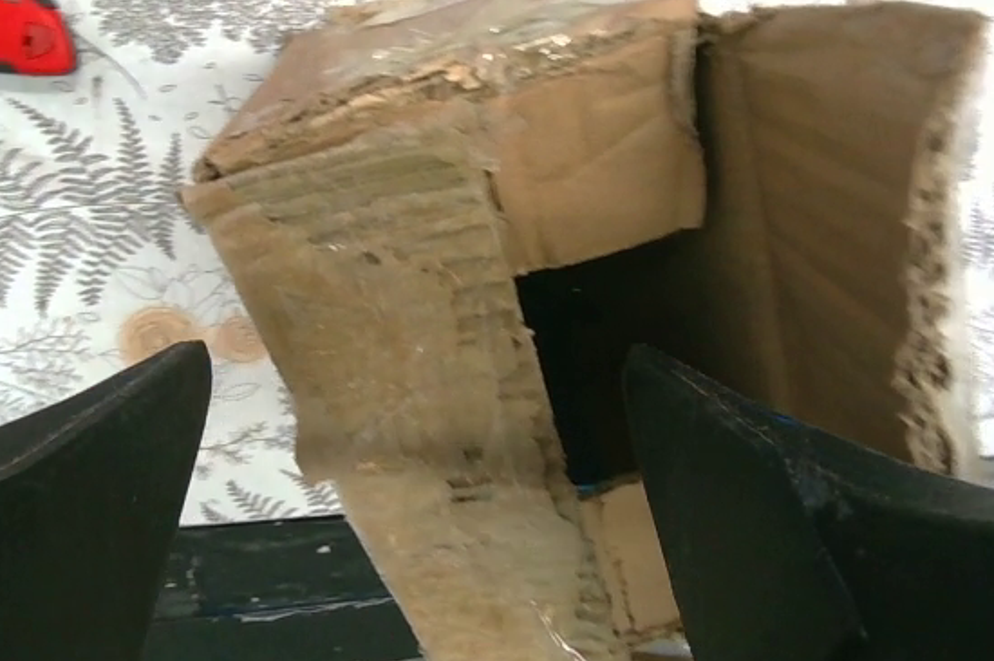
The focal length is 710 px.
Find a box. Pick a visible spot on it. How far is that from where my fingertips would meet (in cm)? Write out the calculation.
Where the fingertips would meet: pixel (416, 363), depth ≈ 14.9 cm
Box: pixel (470, 163), depth ≈ 12.3 cm
Ahead = object depth - fingertip depth = 12.3 - 14.9 = -2.6 cm
Right of the fingertips ≈ 1.0 cm
Down from the fingertips ≈ -3.8 cm
Total distance = √(ahead² + right² + down²) = √((-2.6)² + 1.0² + (-3.8)²) = 4.7 cm
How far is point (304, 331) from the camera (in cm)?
13.8
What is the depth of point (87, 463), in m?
0.096
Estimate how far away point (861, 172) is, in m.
0.106
